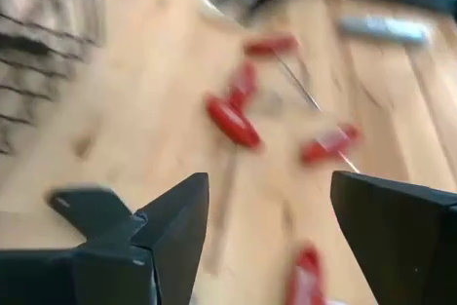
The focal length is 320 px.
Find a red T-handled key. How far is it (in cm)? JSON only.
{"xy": [331, 144], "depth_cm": 31.2}
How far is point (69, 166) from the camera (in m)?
0.267
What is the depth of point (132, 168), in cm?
27.6
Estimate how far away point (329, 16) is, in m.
0.521
